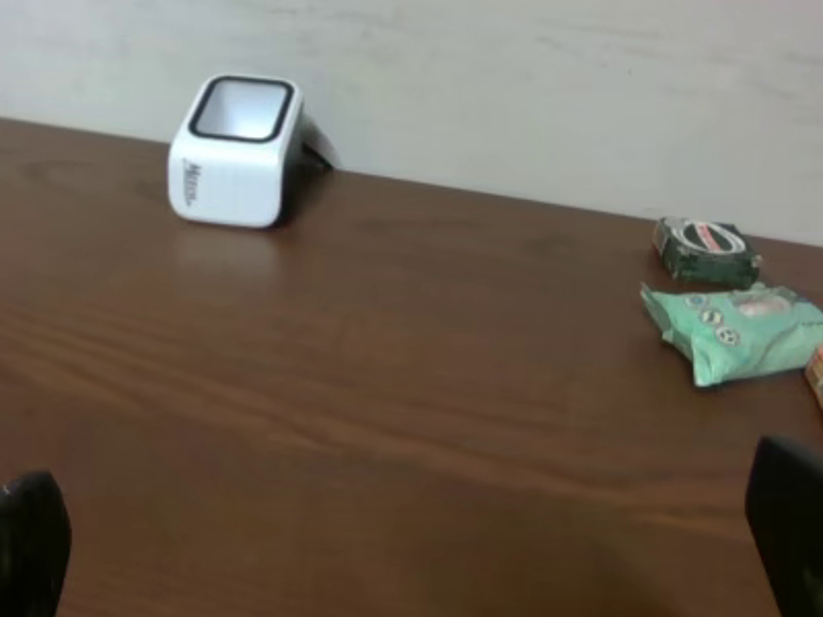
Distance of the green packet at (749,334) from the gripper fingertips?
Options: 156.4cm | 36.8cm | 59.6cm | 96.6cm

36.8cm

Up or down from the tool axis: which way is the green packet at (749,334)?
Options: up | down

down

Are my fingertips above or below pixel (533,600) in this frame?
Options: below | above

above

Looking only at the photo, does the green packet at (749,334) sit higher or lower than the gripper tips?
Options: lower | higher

higher

